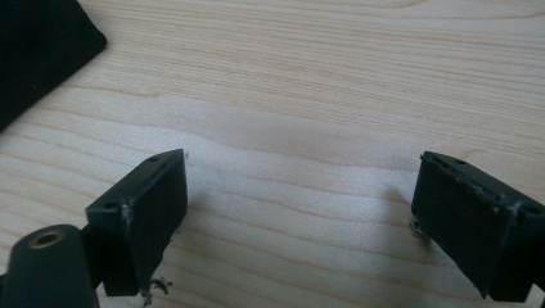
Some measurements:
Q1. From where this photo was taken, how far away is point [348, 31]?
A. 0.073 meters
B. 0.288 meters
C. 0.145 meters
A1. C

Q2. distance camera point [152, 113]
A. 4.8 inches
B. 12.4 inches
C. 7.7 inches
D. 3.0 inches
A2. A

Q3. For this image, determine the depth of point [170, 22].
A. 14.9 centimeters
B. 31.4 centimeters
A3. A

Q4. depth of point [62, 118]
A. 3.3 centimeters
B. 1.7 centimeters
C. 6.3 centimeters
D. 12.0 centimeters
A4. D

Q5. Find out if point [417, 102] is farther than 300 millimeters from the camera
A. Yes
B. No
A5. B

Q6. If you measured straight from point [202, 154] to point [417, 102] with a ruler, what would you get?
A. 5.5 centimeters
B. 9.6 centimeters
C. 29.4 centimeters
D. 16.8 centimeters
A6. B

